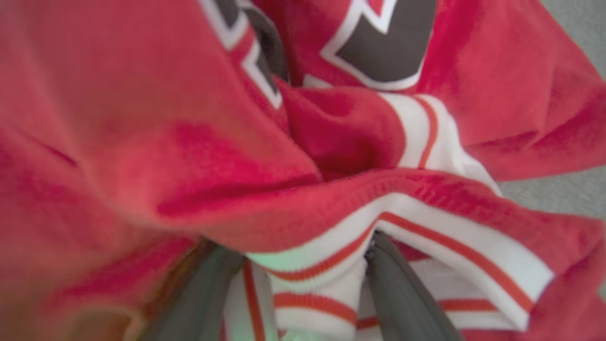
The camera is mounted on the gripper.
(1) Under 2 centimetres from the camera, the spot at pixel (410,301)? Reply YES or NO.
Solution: NO
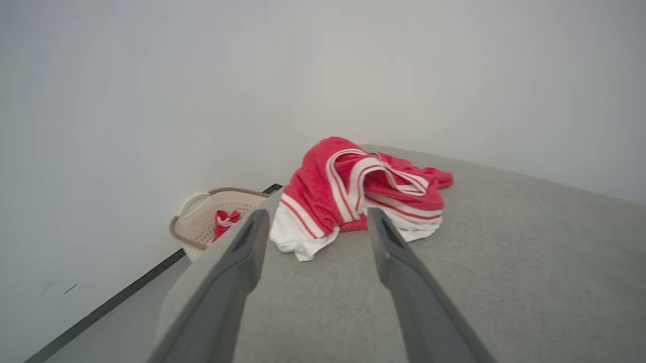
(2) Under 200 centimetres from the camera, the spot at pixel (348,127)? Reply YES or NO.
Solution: YES
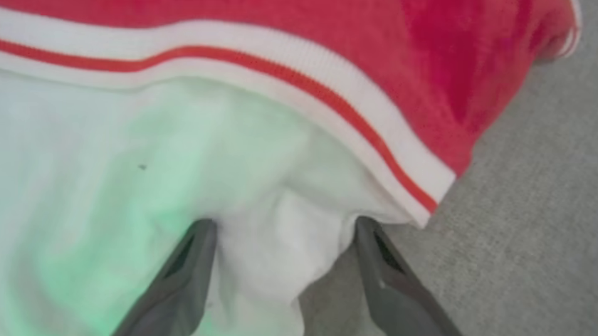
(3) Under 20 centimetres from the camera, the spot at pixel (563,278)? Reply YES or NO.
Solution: YES
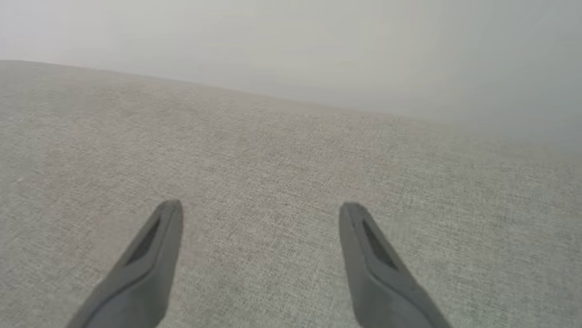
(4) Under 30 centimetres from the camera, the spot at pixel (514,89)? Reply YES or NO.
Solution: NO
